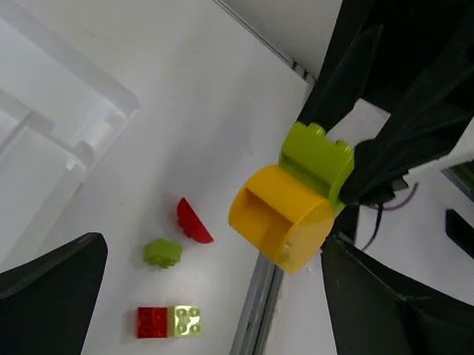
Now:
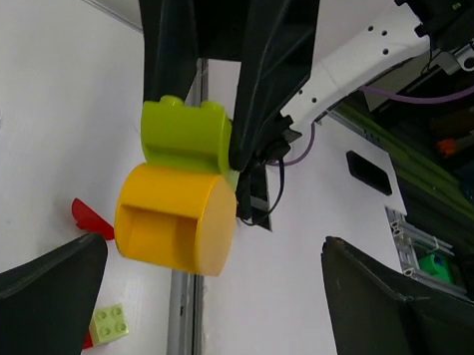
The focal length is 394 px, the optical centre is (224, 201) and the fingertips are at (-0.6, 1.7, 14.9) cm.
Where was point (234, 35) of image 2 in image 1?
[397, 92]
